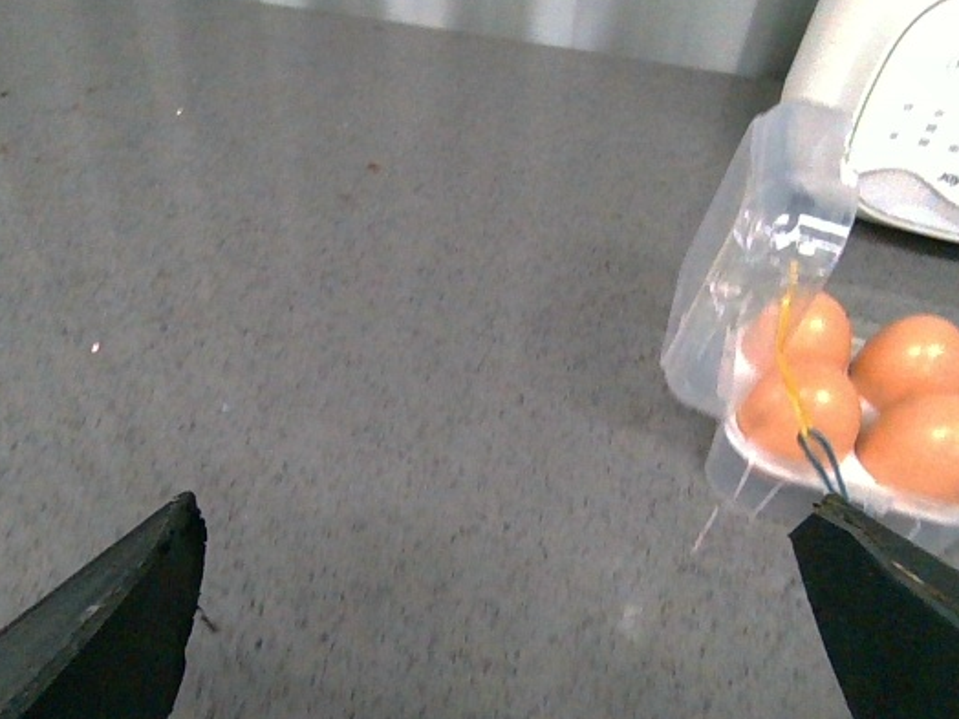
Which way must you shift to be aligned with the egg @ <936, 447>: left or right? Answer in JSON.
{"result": "right"}
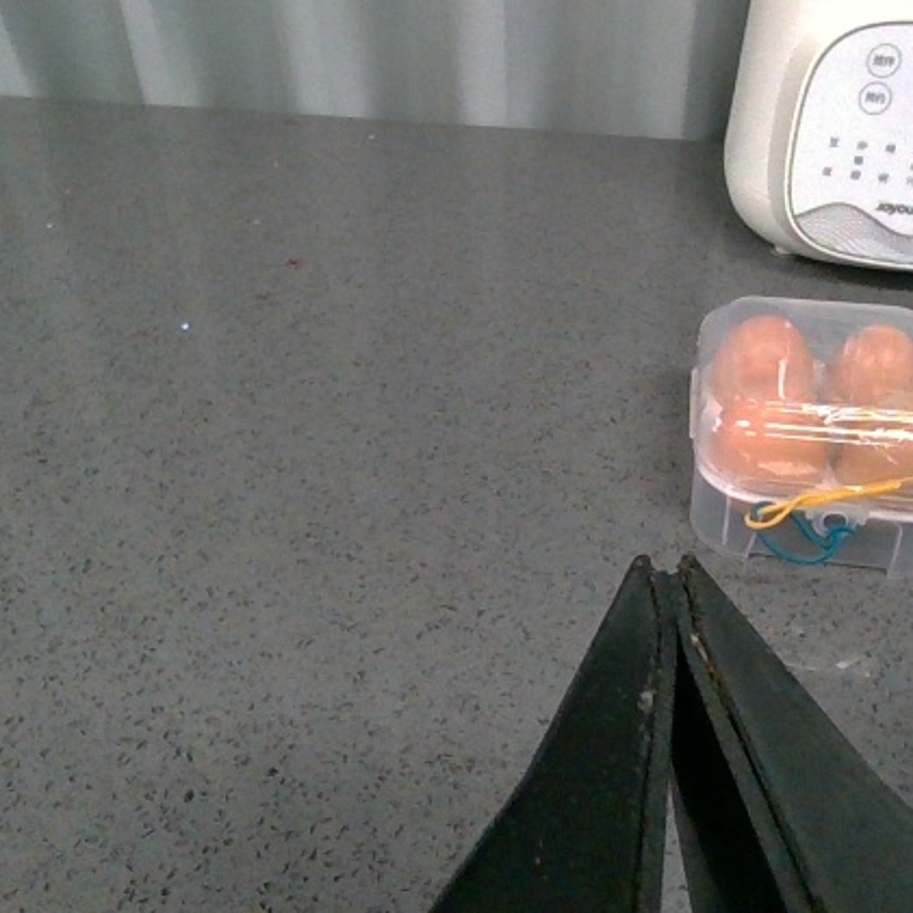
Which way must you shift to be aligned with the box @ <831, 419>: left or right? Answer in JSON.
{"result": "right"}
